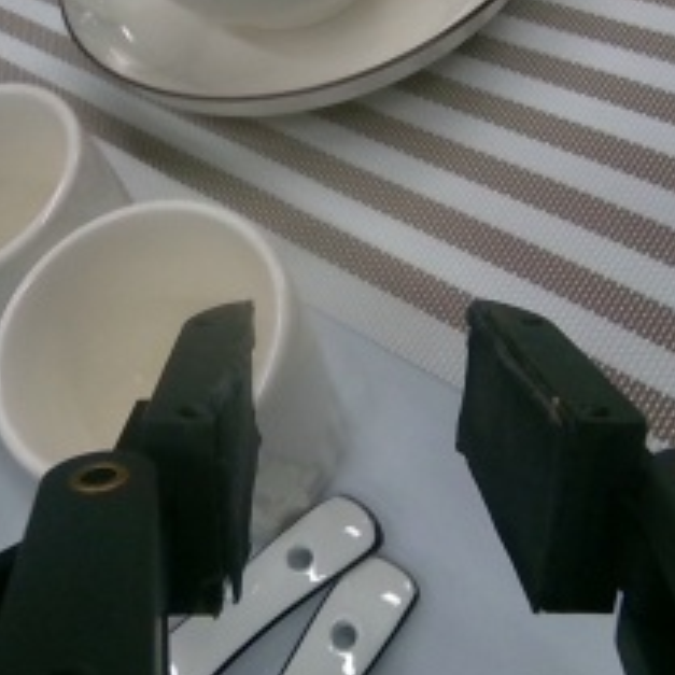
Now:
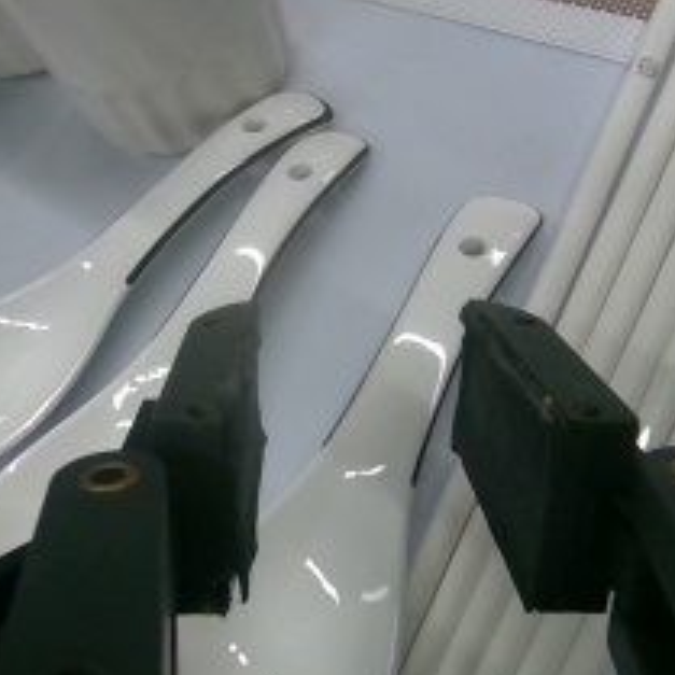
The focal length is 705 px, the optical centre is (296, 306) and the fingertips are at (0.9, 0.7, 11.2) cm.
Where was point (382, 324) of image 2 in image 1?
out of view
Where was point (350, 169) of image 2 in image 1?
[398, 631]
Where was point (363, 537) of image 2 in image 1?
out of view
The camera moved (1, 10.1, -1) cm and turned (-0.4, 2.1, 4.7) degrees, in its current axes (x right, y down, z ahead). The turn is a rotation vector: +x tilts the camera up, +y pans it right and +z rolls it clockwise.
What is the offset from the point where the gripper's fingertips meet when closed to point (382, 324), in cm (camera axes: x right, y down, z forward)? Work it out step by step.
Match in image 1: out of view, so can't triangulate
Depth ≈ 15.5 cm
Right of the camera = (x - centre x) · depth / focal length = (382 - 296) · 15.5 / 705 = 1.9 cm
Down from the camera = (y - centre y) · depth / focal length = (324 - 306) · 15.5 / 705 = 0.4 cm
From the fingertips = (right, down, depth) - fingertips = (1.9, 0.4, 15.5) - (0.9, 0.7, 11.2) = (1.0, -0.3, 4.3) cm
Between the fingers? no
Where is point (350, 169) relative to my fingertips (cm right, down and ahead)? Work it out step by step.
Match in image 1: (398, 631)
Lens distortion: small
Without the rotation = (398, 631) rotated by (0.4, -2.1, -4.7) degrees = (397, 615)
Parallax in y = 615 - 169 = 446 px
Pixels from centre = 615 - 306 = 309 px
Depth = (focal length · move down - pixels from centre · move ahead) / parallax = (705 · 10.1 - 309 · (-1)) / 446 = (7120.5 - (-309)) / 446 = 7429.5 / 446 = 16.7 cm
Right of the camera = (x - centre x) · depth / focal length = (350 - 296) · 16.7 / 705 = 1.3 cm
Down from the camera = (y - centre y) · depth / focal length = (169 - 306) · 16.7 / 705 = -3.2 cm
From the fingertips = (right, down, depth) - fingertips = (1.3, -3.2, 16.7) - (0.9, 0.7, 11.2) = (0.4, -3.9, 5.5) cm
Between the fingers? no
